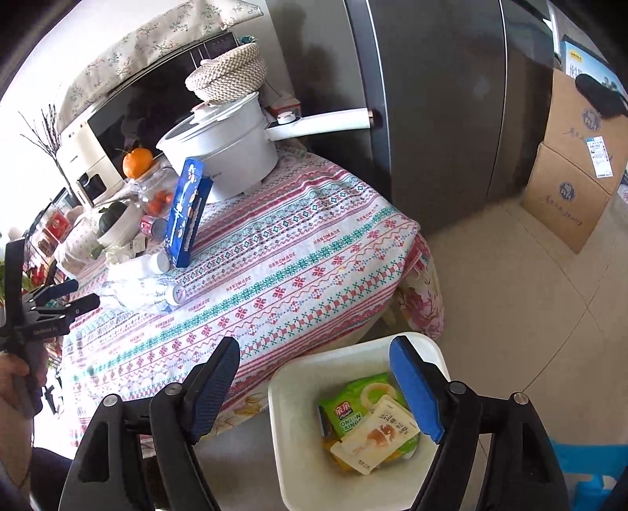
Estimate depth: pixel [334, 272]. (in mm) Number only.
295

From where this photo was taken, how far away is pixel [239, 249]? (in mm) Number only.
371

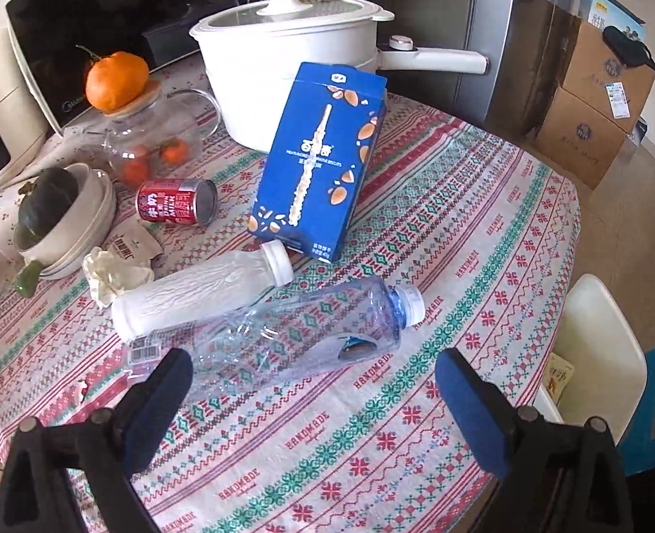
Estimate depth: pixel [168, 162]. (in mm) Number only.
352

From where this photo was taken, how far away is pixel [405, 128]? (in mm) Number only.
392

